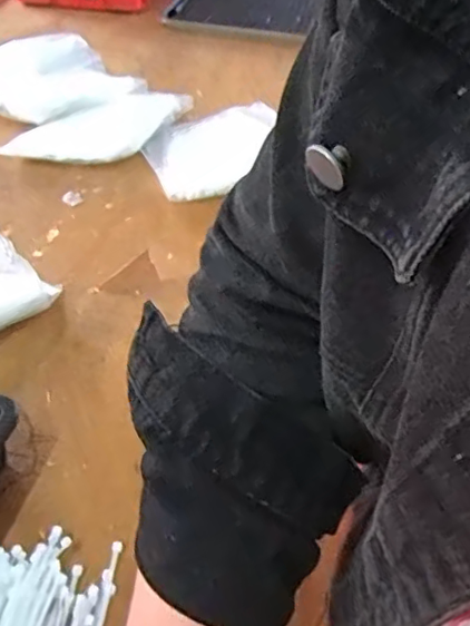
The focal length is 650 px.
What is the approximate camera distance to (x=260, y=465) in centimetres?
27.8

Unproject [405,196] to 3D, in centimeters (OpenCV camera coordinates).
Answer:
(5.1, -3.5, 19.2)

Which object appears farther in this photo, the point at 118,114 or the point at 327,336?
the point at 118,114

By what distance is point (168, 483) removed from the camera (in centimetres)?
28.3

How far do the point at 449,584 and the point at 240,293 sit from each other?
13.6 cm

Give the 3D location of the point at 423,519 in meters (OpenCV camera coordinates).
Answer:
(0.054, 0.058, 0.197)

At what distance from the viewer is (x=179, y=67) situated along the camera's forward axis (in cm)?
114.2

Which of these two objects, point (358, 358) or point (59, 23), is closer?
point (358, 358)

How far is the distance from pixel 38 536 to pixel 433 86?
1.452 ft

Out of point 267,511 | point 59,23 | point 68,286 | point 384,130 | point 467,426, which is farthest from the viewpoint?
point 59,23

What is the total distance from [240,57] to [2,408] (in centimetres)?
88.2

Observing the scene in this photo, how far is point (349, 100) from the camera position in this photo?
190mm

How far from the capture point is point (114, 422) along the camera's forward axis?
22.87 inches

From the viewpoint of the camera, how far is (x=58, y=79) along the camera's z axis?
96.9 centimetres

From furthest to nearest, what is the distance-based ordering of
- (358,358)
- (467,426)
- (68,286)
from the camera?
(68,286) → (358,358) → (467,426)

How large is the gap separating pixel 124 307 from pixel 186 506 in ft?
1.378

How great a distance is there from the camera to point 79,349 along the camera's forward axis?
636 millimetres

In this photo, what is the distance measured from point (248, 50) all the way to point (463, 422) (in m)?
1.148

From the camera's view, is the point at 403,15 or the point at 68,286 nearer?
the point at 403,15

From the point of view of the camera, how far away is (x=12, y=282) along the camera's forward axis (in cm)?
66.1

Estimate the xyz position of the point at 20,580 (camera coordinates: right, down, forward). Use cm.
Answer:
(-14.4, 17.7, 45.9)

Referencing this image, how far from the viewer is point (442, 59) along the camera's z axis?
17.2 cm

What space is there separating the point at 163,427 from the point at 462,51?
7.64 inches
